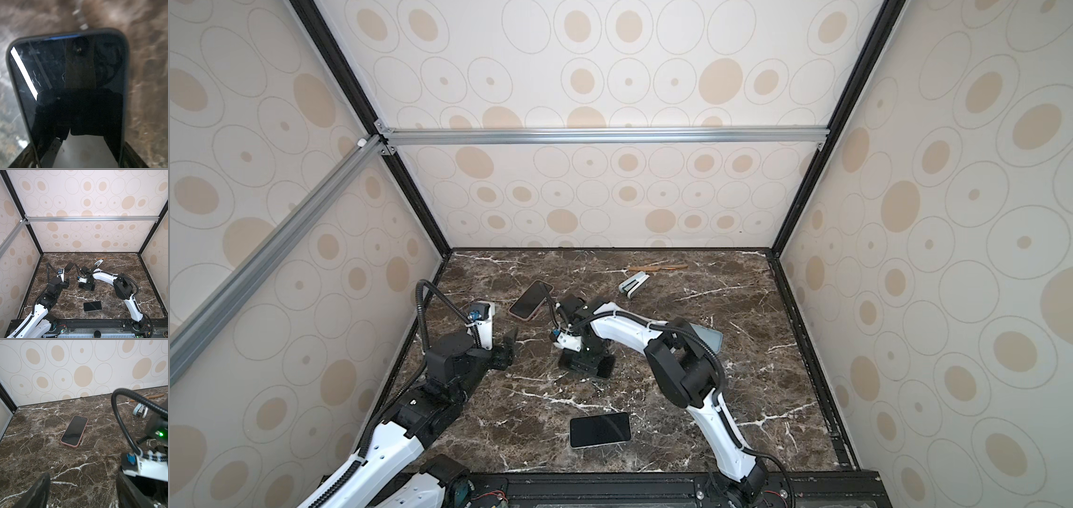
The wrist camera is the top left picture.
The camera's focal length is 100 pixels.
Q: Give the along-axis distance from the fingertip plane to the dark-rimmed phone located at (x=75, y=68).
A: 1.1 cm
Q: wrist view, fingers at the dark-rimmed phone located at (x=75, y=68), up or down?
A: Up
